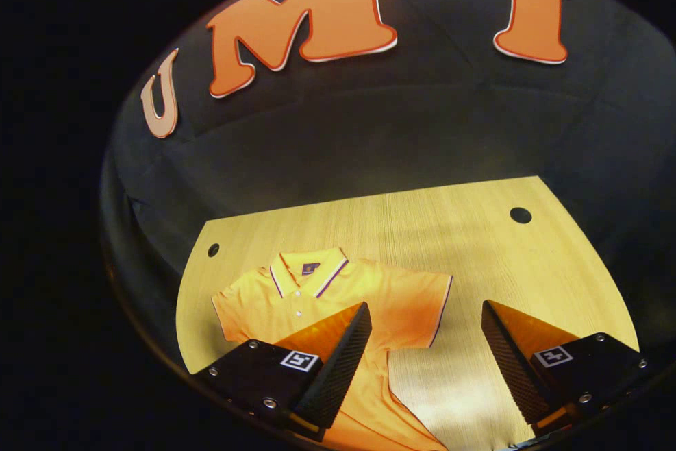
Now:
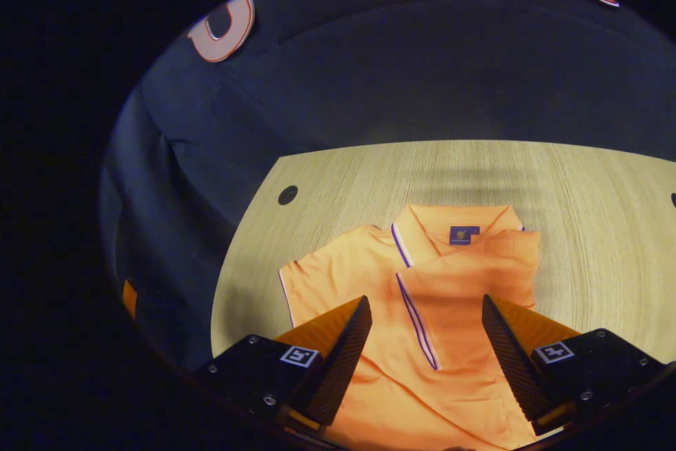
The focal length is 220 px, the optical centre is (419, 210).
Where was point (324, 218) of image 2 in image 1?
[235, 264]
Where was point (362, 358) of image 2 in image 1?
hidden
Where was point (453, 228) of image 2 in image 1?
[304, 265]
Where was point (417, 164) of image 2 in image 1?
[289, 223]
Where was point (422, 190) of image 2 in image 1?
[291, 241]
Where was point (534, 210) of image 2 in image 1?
[359, 246]
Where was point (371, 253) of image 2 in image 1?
[259, 282]
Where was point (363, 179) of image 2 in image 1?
[258, 236]
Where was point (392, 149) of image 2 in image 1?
[276, 213]
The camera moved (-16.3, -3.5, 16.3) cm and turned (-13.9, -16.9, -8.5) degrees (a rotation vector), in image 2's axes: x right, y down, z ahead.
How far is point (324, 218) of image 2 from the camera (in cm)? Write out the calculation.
Same point in image 1: (235, 264)
Lens distortion: too large to triangulate
Estimated depth ≈ 35.9 cm
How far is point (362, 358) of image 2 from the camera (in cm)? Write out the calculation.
Same point in image 1: hidden, so can't triangulate
Estimated depth ≈ 21.1 cm
